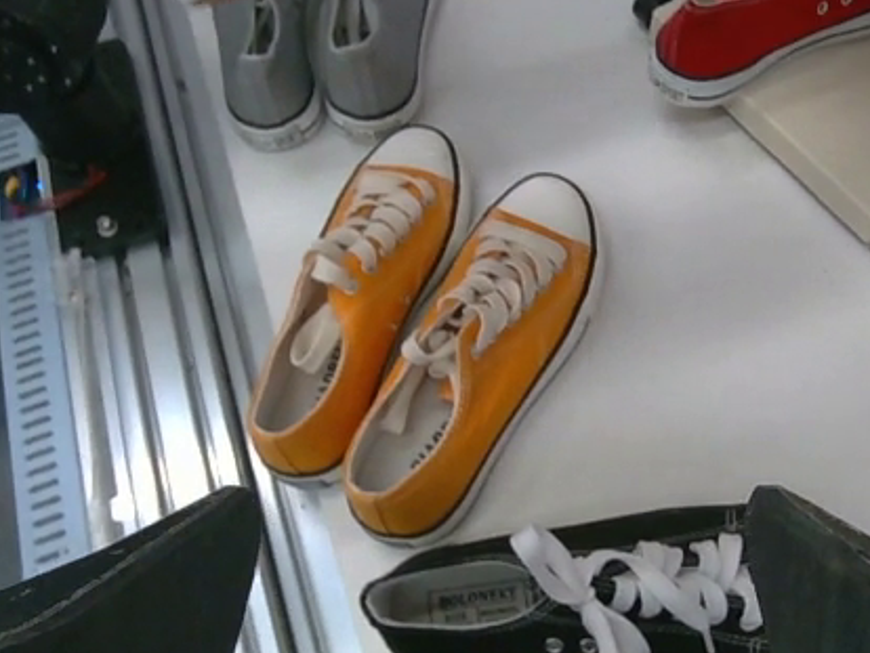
**Question:** Suppose a calibration error shifted a marker from the black shoe seen at (644, 588) to the orange shoe seen at (509, 316). In which direction is the shift, right or left?
**Answer:** Left.

**Question:** Would panning the wrist camera slightly left bring the black shoe seen at (644, 588) nearer the image centre?
**Answer:** No.

